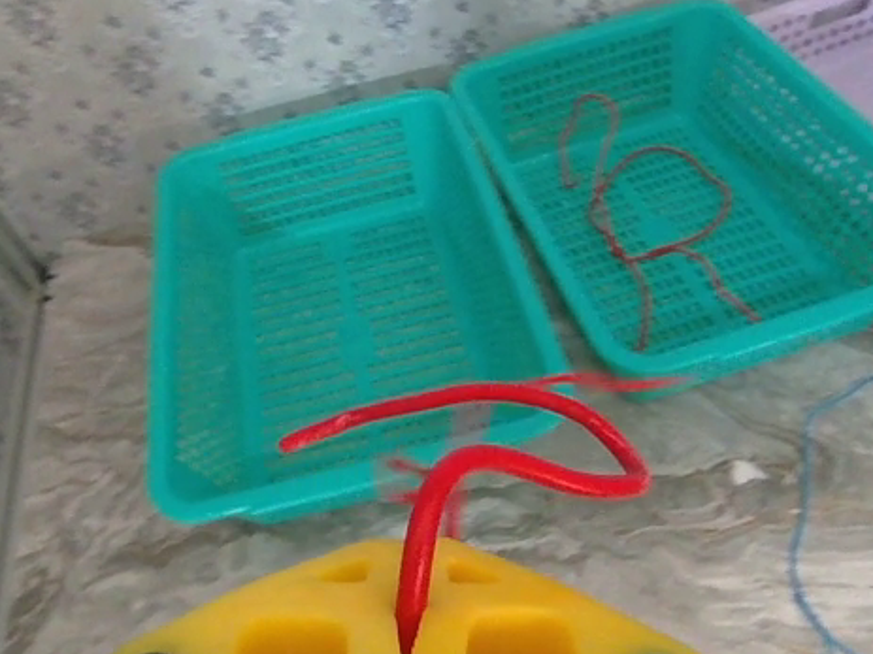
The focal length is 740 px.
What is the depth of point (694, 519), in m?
0.48
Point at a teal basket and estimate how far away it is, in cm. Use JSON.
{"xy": [340, 268], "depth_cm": 67.0}
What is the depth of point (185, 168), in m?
0.64
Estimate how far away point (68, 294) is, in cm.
71.3
